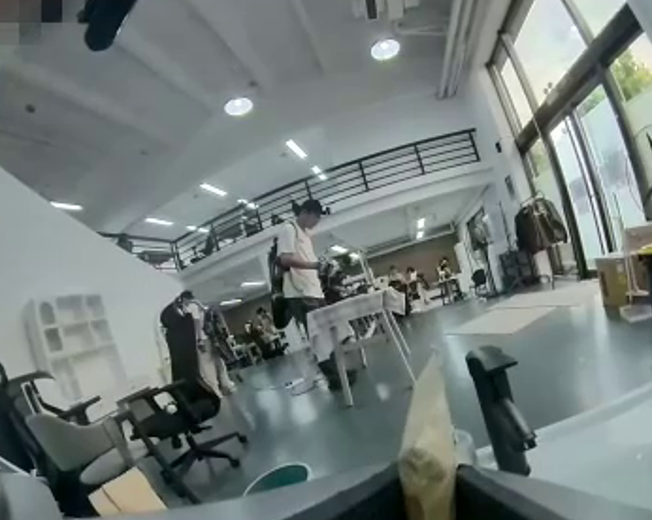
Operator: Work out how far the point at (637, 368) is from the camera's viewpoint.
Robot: Seen from the camera, the point at (637, 368) lies at a depth of 0.73 m.
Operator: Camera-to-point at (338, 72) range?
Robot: The distance from the camera to the point at (338, 72) is 5.59 m.
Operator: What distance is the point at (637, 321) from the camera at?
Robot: The distance between the lens and the point at (637, 321) is 1.14 m.
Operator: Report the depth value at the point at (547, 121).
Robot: The camera sees the point at (547, 121) at a depth of 3.02 m.
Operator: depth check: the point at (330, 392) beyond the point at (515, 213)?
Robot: no
